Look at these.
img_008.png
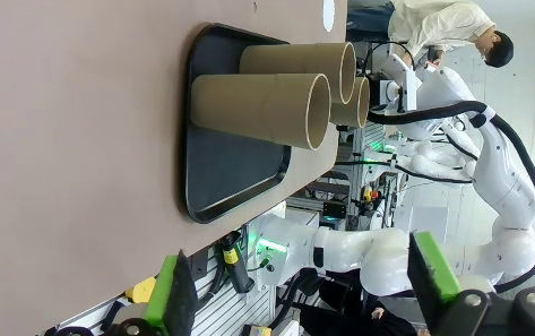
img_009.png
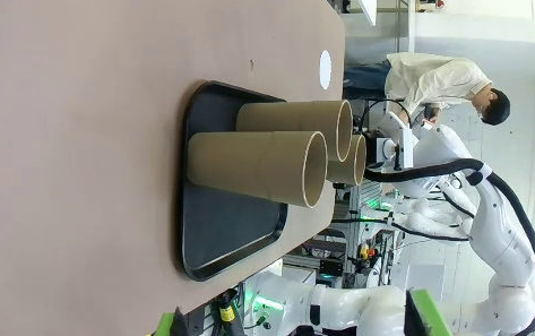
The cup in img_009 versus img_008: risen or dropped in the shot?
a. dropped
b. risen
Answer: a. dropped
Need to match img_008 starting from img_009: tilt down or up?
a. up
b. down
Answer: b. down
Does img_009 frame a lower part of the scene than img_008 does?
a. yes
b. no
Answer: b. no
